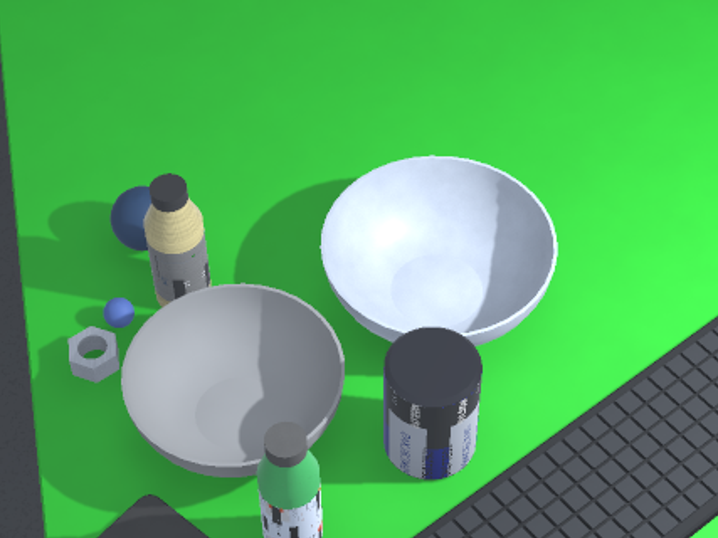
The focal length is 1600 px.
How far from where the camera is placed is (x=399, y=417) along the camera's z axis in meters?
1.206

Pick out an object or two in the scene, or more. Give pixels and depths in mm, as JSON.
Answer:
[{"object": "can", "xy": [431, 402], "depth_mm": 1177}, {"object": "nut", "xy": [91, 343], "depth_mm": 1337}, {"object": "bowl", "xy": [231, 375], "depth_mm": 1320}, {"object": "bottle", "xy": [290, 496], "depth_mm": 1137}]

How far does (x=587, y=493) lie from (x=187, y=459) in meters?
0.308

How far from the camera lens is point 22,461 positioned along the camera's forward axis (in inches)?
81.41

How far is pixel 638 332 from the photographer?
1.350 m

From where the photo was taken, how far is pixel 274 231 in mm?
1424

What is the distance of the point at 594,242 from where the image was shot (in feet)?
4.631

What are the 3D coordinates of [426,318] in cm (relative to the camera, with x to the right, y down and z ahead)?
(5.7, 4.2, 135.6)

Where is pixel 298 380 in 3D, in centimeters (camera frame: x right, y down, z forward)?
(-4.9, 9.1, 130.8)

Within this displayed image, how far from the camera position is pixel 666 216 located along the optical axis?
1.430 metres

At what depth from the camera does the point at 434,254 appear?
55.11 inches

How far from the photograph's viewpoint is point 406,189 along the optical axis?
1.399 meters
